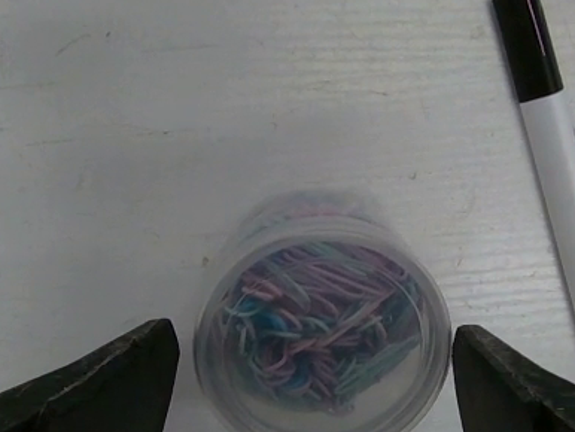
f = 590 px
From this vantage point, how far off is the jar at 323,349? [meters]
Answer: From the viewpoint of this photo, the jar at 323,349 is 0.144 m away.
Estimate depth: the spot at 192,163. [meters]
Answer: Along the camera's viewing axis, the spot at 192,163 is 0.178 m out.
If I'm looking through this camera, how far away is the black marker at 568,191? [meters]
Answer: The distance from the camera to the black marker at 568,191 is 0.168 m.
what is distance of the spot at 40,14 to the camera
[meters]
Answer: Seen from the camera, the spot at 40,14 lies at a depth of 0.174 m.
